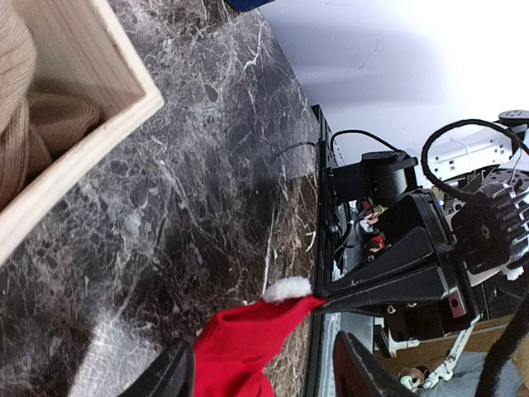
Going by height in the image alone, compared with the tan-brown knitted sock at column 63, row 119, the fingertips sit lower.
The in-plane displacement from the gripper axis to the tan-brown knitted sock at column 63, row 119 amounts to 6.7 centimeters to the left and 7.7 centimeters up.
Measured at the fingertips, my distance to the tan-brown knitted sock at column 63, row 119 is 10.4 centimeters.
